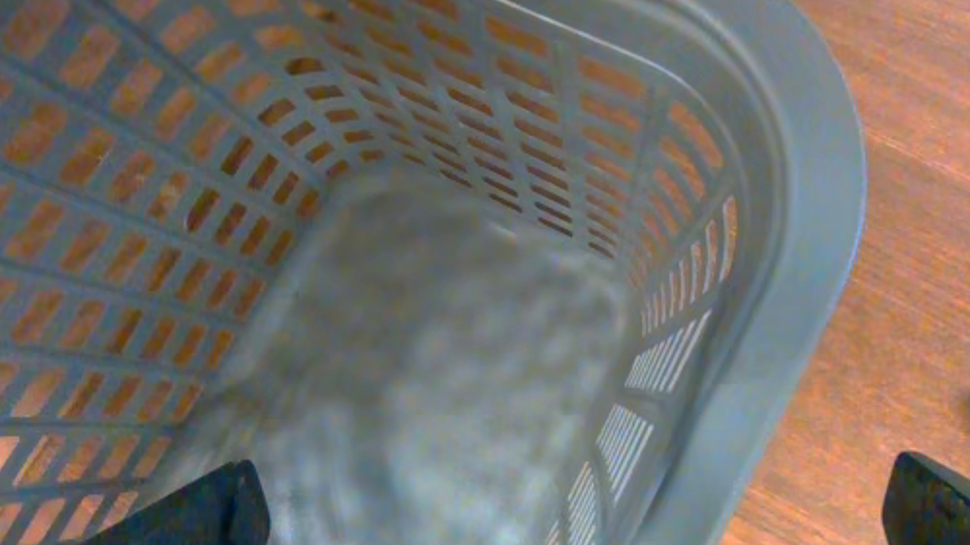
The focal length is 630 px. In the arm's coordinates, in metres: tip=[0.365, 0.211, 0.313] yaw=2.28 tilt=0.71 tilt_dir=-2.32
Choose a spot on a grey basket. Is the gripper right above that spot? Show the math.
Grey basket: pixel (218, 63)
Spot straight below the gripper: (622, 443)
Offset right in the image ~ -0.194 m
Offset up in the image ~ 0.181 m
Image right, in the arm's axes = (cos(yaw), sin(yaw)) = (cos(2.28), sin(2.28)) = (-0.651, 0.759)
Image up, in the arm's axes = (-sin(yaw), cos(yaw)) = (-0.759, -0.651)
Move = offset right * image right + offset up * image up = -0.194 * (-0.651, 0.759) + 0.181 * (-0.759, -0.651) = (-0.011, -0.265) m
New position = tip + move = (0.365, 0.211) + (-0.011, -0.265) = (0.354, -0.054) m
Length of the move = sqrt((-0.011)**2 + (-0.265)**2) = 0.265 m
Lined up (within 0.02 m)? 0.265 >= 0.02, so no
